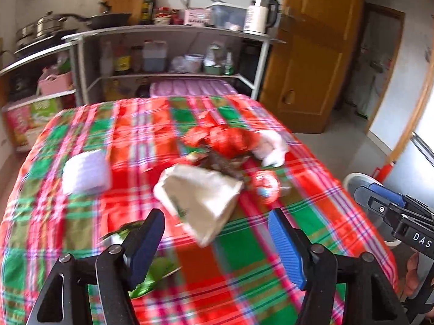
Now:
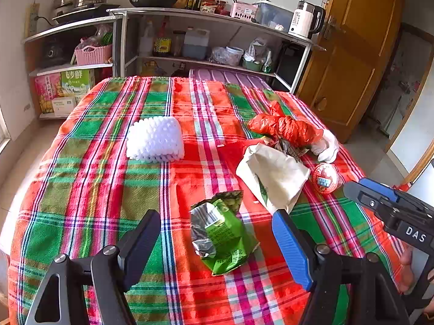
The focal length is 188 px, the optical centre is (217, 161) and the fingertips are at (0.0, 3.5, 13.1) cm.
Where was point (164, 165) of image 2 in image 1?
[97, 196]
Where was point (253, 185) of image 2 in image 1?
[172, 209]
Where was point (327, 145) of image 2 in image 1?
[273, 147]
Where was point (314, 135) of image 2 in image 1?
[252, 140]
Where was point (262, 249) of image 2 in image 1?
[184, 273]
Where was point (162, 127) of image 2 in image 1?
[86, 163]
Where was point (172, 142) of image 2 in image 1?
[97, 175]
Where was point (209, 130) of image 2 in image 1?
[142, 154]
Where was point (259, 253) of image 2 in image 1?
[179, 277]
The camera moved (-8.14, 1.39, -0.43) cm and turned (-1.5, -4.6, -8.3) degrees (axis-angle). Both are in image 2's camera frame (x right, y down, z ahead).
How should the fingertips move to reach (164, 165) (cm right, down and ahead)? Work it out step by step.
Same point in image 1: (97, 196)
Lens distortion: too large to triangulate
Depth ≈ 22.6 cm
Right of the camera ≈ -6.7 cm
Down from the camera ≈ 0.5 cm
From the fingertips = (right, down, depth) - fingertips = (-6.7, 0.5, 22.6) - (0.0, 3.5, 13.1) = (-6.7, -3.0, 9.5) cm
Would closing now pinch that exact spot? no
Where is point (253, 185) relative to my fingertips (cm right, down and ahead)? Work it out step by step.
Same point in image 1: (172, 209)
Lens distortion: small
With the camera's turn undone = (172, 209) rotated by (1.5, 4.6, 8.3) degrees = (182, 197)
Shift in x = 182 - 253 = -71 px
Pixels from centre = 182 - 217 = -35 px
Depth = (focal length × move right - pixels from centre × move ahead) / shift = (188 × (-8.14) - (-35) × (-0.43)) / (-71) = (-1530.32 - 15.05) / (-71) = -1545.37 / (-71) = 21.8 cm
Right of the camera = (x - centre x) × depth / focal length = (253 - 217) × 21.8 / 188 = 4.2 cm
Down from the camera = (y - centre y) × depth / focal length = (185 - 161) × 21.8 / 188 = 2.8 cm
From the fingertips = (right, down, depth) - fingertips = (4.2, 2.8, 21.8) - (0.0, 3.5, 13.1) = (4.2, -0.7, 8.7) cm
Would closing now pinch that exact spot? no
